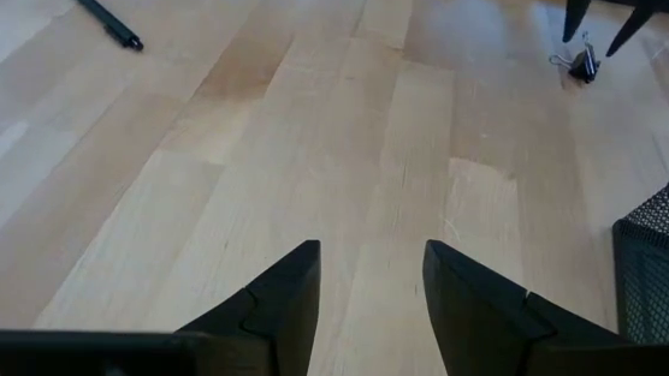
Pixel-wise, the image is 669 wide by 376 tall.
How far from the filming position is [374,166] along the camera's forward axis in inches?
10.25

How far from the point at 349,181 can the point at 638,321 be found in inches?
6.95

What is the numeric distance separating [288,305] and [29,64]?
1.032 feet

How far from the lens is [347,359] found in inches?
7.27

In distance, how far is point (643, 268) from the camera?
226 millimetres

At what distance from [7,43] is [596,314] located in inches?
17.08

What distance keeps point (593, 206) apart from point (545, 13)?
257 mm

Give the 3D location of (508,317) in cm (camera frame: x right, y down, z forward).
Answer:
(2.9, 2.1, 6.4)

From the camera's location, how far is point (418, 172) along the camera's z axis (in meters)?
0.262

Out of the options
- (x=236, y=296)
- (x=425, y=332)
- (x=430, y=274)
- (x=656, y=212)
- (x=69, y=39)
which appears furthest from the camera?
(x=69, y=39)

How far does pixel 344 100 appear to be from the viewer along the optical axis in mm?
296

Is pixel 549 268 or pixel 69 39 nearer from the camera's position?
pixel 549 268

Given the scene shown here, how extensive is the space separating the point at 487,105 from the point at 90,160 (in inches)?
11.32

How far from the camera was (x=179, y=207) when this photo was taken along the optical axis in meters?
0.222

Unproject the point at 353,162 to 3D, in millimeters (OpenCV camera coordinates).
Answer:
(12, -17, 260)

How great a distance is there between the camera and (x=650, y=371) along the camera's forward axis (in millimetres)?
37

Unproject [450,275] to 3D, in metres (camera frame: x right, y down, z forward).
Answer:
(0.024, 0.018, 0.082)

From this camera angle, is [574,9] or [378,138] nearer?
[378,138]

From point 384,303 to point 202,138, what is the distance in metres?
0.155

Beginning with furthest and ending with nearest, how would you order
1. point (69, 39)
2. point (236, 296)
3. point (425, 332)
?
1. point (69, 39)
2. point (425, 332)
3. point (236, 296)

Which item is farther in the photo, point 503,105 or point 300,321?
point 503,105

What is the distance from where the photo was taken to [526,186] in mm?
268

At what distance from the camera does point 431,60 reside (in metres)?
0.341
